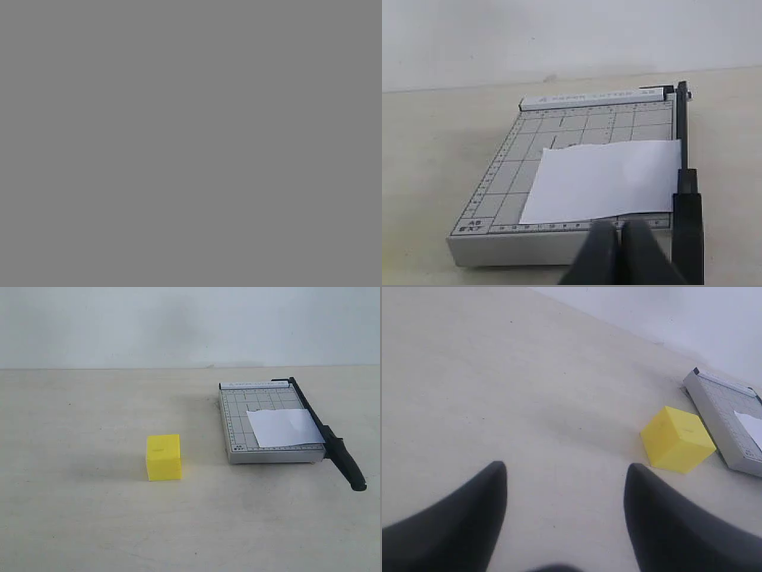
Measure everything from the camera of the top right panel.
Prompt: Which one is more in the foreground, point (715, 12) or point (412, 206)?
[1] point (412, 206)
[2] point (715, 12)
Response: 1

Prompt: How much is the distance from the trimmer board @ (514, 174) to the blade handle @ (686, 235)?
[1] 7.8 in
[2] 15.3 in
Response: 1

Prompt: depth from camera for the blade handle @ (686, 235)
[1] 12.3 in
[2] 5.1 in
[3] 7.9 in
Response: 1

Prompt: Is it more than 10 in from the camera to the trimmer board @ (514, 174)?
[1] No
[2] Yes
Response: 2

